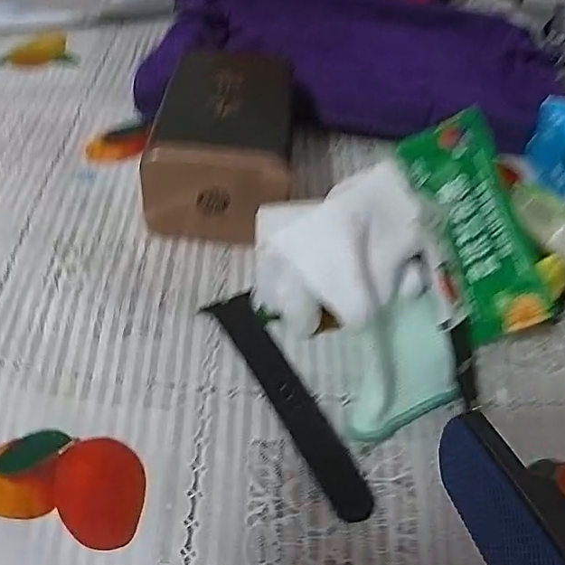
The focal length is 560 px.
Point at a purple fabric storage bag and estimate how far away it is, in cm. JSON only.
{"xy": [384, 65], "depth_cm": 46.7}
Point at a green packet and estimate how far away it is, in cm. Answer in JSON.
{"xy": [489, 261], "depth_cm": 27.0}
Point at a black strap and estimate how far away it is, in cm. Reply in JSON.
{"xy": [328, 461], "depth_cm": 24.4}
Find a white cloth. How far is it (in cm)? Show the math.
Position in the image: (349, 257)
Edges: (315, 207), (372, 318)
Size in pixels = sqrt((372 - 315)^2 + (318 - 207)^2) = 125 px
Physical size: about 5.7 cm
Distance = focal length * physical size / size in pixels = 560 * 5.7 / 125 = 25.5 cm
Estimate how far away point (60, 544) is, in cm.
21.5
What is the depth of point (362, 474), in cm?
24.0
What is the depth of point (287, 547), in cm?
21.8
